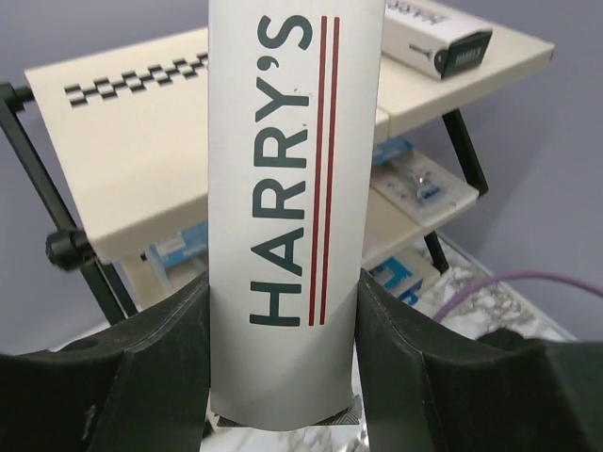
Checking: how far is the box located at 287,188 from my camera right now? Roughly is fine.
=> 0.11 m
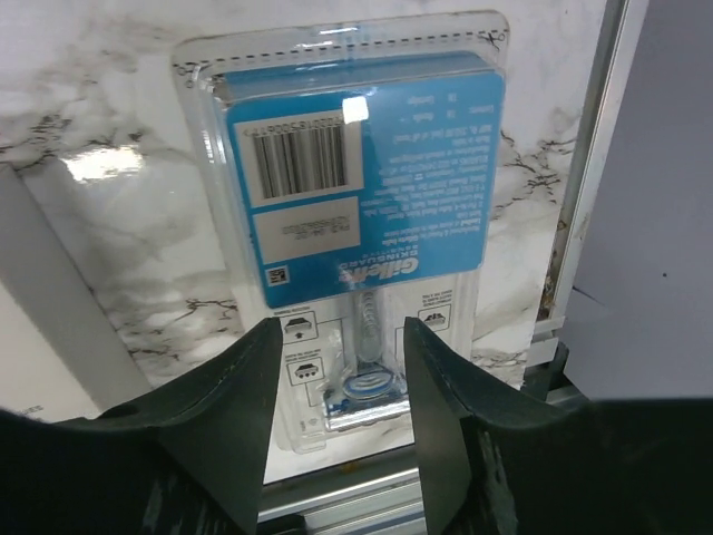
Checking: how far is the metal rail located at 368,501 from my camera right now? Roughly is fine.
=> 0.30 m
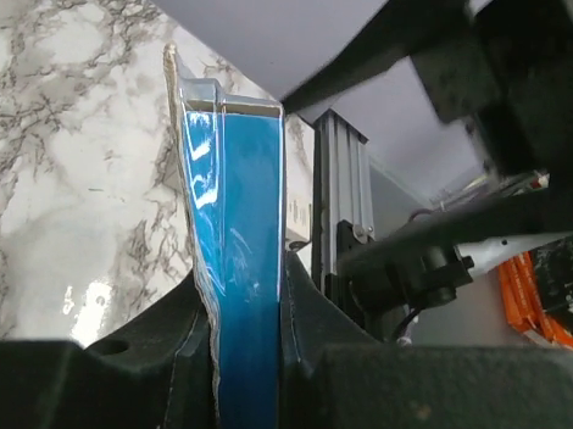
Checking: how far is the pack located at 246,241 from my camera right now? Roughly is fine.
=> 0.10 m
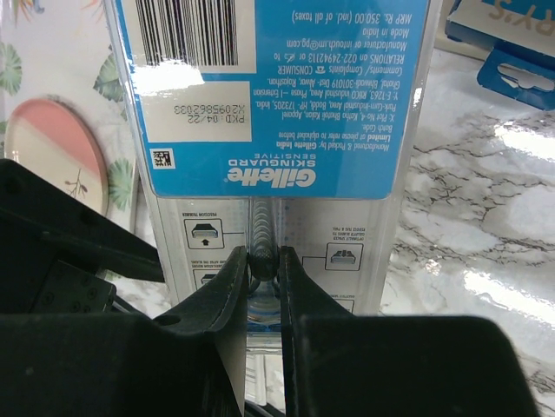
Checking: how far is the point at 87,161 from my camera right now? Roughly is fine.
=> 0.45 m
